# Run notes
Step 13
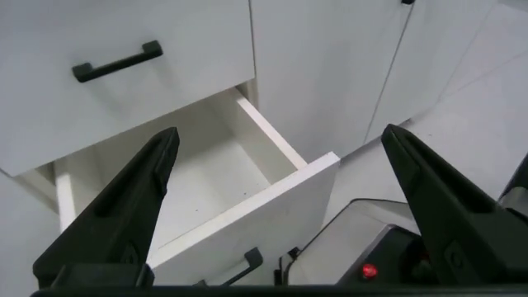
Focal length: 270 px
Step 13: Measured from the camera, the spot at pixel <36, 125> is 330 mm away.
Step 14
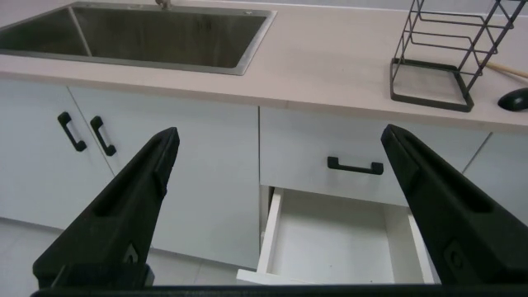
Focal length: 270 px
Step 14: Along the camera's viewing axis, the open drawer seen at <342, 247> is 680 mm out.
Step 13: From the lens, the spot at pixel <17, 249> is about 422 mm away.
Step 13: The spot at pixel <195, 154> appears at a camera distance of 587 mm.
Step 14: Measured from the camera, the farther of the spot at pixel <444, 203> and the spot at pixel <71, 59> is the spot at pixel <71, 59>.
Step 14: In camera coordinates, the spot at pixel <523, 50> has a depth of 620 mm.
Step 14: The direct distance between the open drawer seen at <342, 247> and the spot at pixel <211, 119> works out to 458 mm.
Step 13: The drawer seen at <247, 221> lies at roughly 323 mm from the camera.
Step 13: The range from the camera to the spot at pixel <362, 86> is 689 mm.
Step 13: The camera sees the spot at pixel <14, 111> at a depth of 310 mm.
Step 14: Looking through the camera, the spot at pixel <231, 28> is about 798 mm away.
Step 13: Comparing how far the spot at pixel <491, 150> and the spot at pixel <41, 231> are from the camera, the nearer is the spot at pixel <41, 231>.
